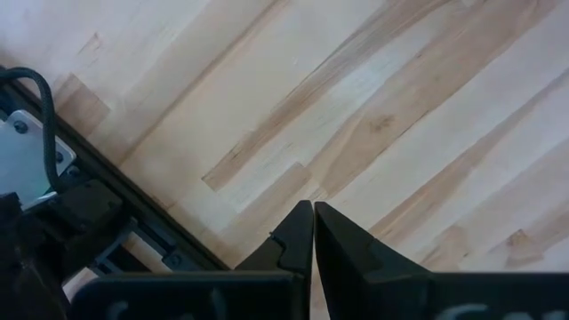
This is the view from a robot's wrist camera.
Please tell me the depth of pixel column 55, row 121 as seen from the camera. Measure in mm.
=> around 212 millimetres
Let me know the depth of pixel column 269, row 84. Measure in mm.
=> around 216 millimetres
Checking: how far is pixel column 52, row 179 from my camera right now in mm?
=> around 198 millimetres
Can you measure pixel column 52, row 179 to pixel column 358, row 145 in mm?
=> around 224 millimetres
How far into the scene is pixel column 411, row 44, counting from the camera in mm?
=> around 210 millimetres
